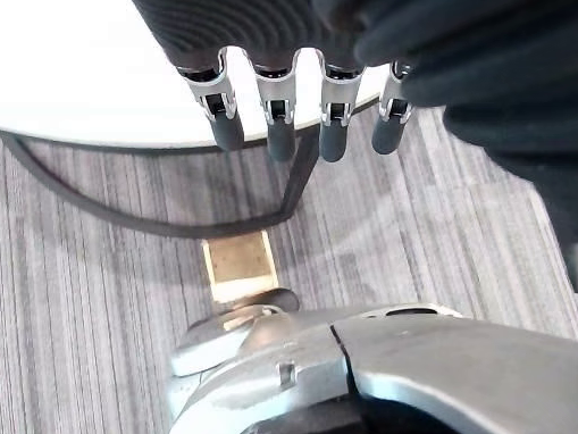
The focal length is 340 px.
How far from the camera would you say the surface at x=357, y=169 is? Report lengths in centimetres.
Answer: about 69.1 cm
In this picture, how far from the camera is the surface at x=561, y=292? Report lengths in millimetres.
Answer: about 626 mm
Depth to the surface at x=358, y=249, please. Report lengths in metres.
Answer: about 0.648 m
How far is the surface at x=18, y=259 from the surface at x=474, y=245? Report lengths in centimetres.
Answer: about 84.0 cm
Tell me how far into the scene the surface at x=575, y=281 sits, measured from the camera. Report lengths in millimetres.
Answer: about 102 mm
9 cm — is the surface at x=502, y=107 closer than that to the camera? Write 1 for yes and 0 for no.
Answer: 1
